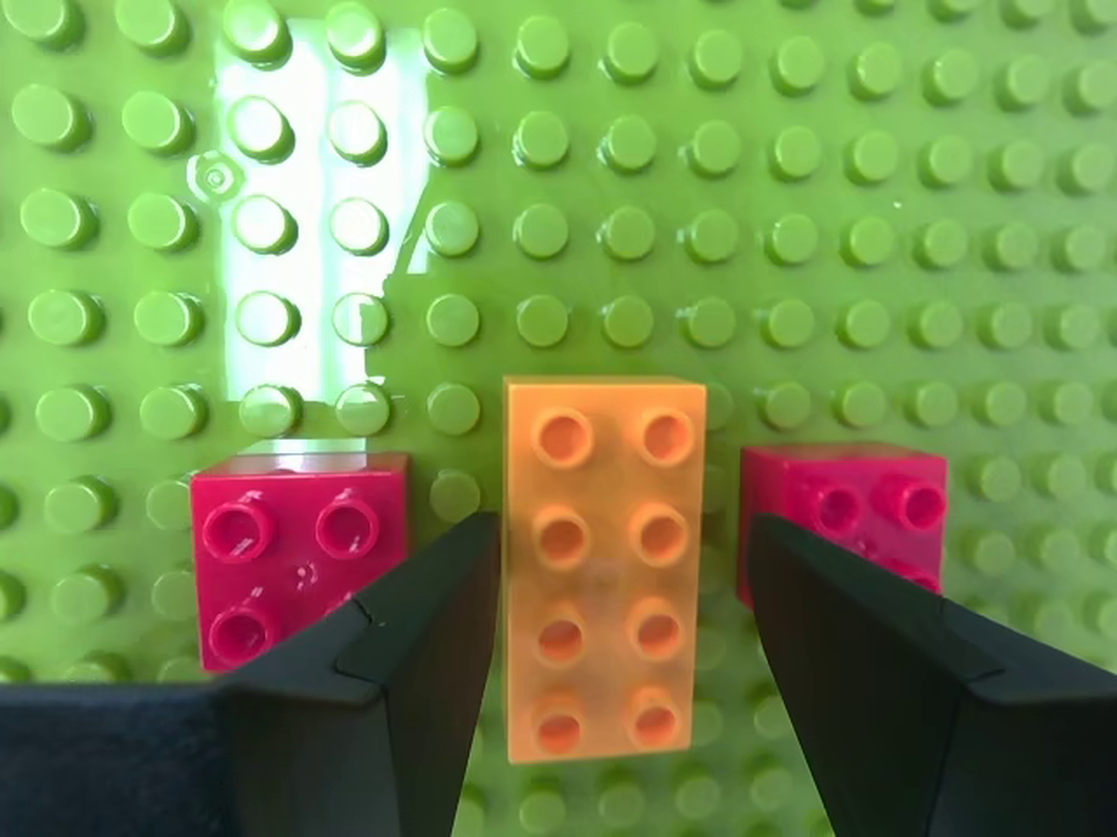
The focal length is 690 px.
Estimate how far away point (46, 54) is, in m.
0.112
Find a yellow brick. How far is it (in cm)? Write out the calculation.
Location: (604, 567)
Endpoints: (600, 757), (605, 380)
Size in pixels = √((605 − 600)² + (757 − 380)²) = 377 px
Physical size ≈ 6.4 cm
Distance = focal length × physical size / size in pixels = 690 × 6.4 / 377 = 11.7 cm
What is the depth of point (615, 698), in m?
0.116
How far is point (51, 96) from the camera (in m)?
0.111
